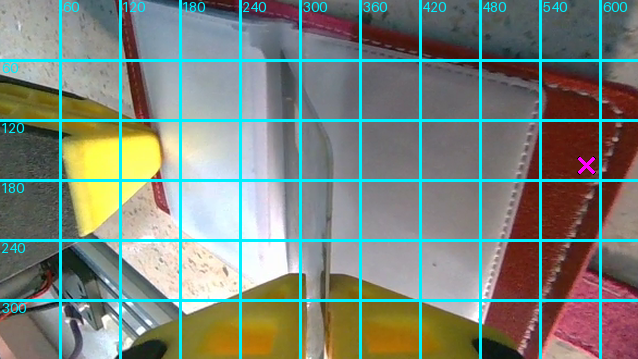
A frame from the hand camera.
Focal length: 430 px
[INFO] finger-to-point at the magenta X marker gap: 5.9 cm
